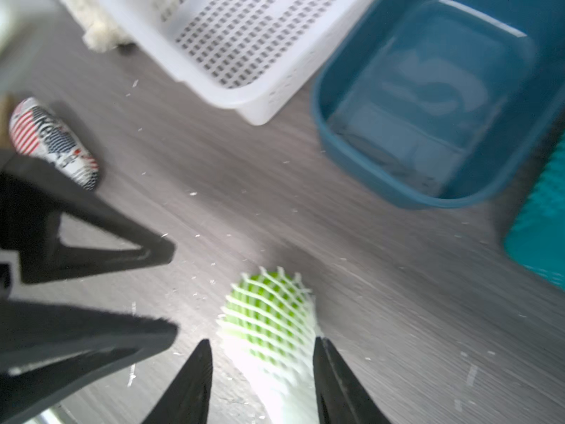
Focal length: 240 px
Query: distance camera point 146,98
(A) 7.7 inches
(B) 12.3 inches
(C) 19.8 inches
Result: (B)
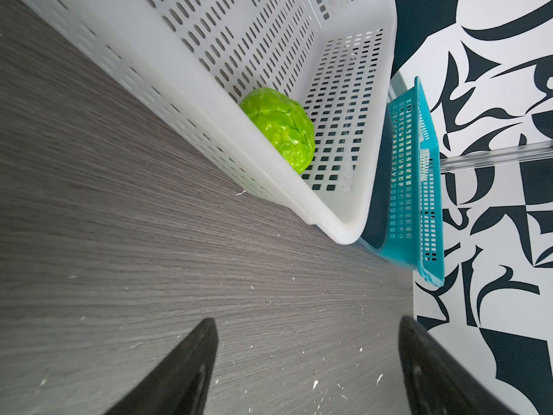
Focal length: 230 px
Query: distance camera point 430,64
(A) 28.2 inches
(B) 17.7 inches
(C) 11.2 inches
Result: (B)
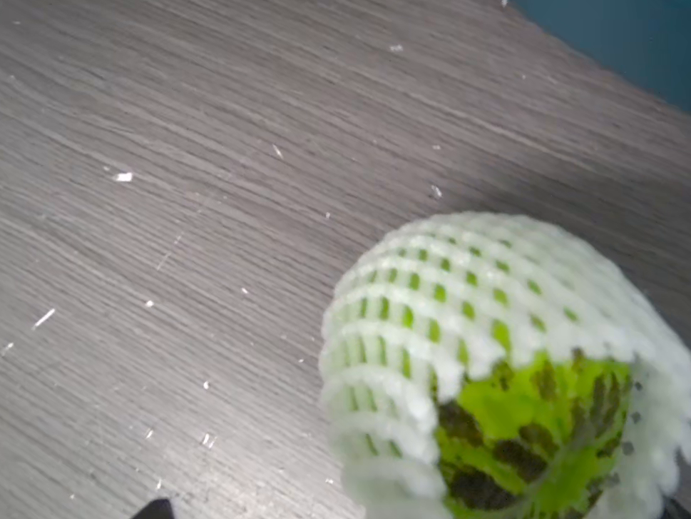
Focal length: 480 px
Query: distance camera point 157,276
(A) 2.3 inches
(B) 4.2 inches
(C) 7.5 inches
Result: (C)
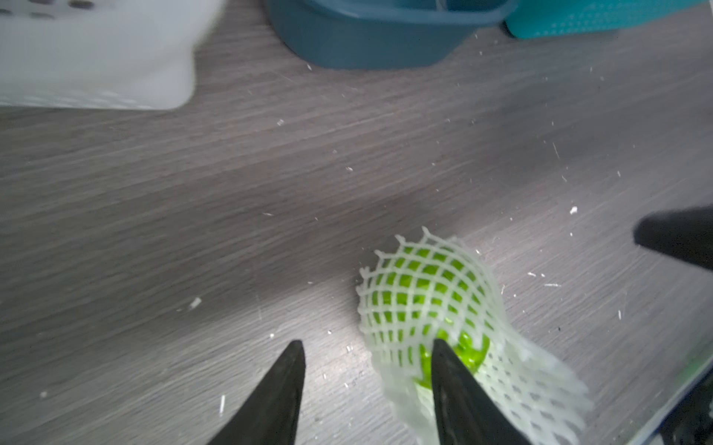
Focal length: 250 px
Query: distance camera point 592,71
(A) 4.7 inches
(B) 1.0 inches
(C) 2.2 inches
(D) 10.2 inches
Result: (D)
